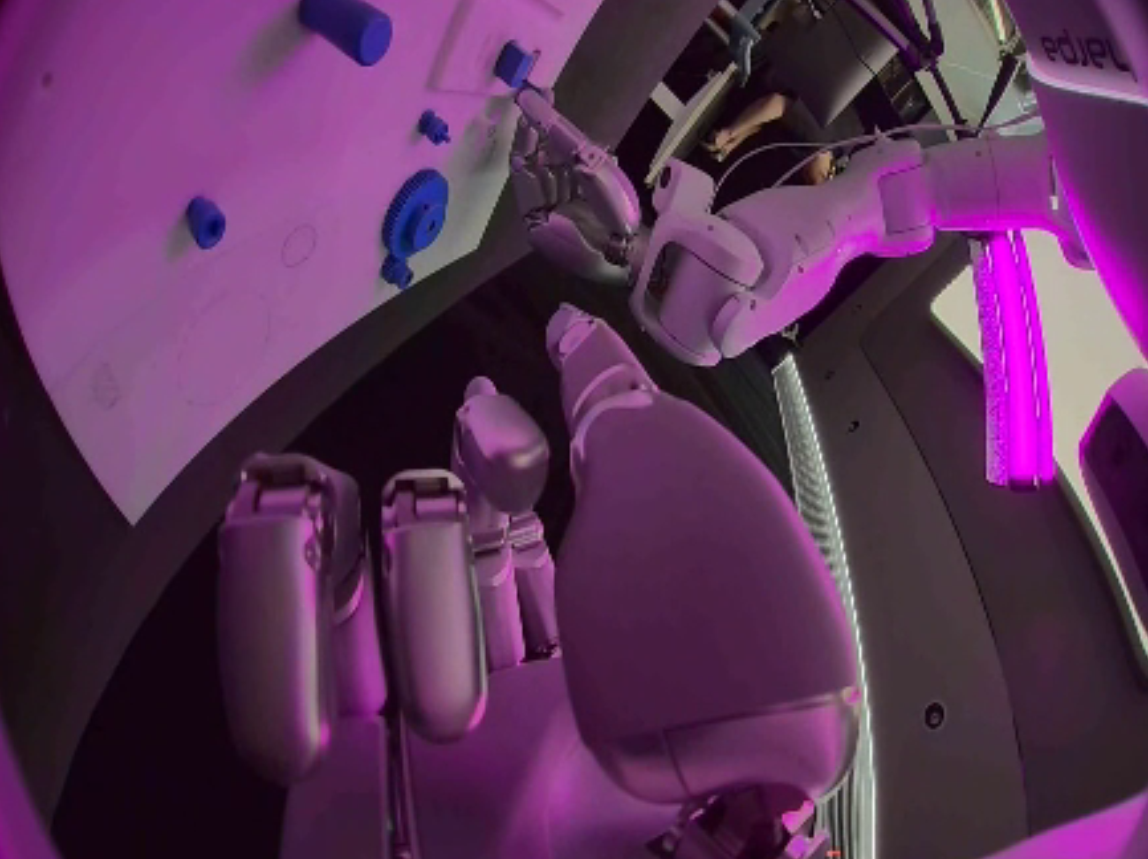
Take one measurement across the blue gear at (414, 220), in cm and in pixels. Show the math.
Real size ≈ 7.8 cm
Edge pixels: (384, 280), (438, 173)
Apparent size = sqrt((438 - 384)^2 + (280 - 173)^2) = 120 px
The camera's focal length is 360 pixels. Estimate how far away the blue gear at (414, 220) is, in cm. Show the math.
Depth = focal length * real size / apparent size = 360 * 7.8 / 120 = 23.4 cm
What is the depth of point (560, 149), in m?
0.236
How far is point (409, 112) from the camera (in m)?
0.160
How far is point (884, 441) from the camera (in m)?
1.494
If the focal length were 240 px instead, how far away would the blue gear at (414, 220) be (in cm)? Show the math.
Depth = focal length * real size / apparent size = 240 * 7.8 / 120 = 15.6 cm
